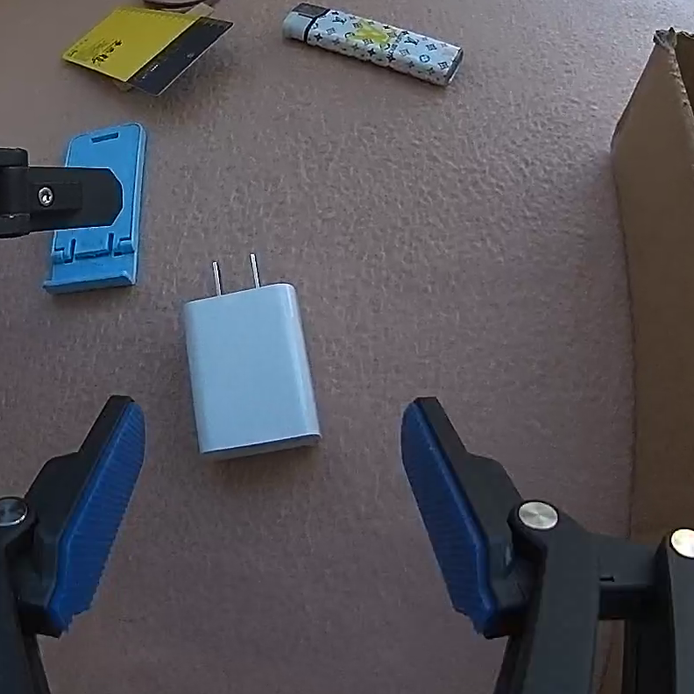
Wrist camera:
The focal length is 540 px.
**Does the white charger have a width larger than 1 centimetre? True or false?**
True.

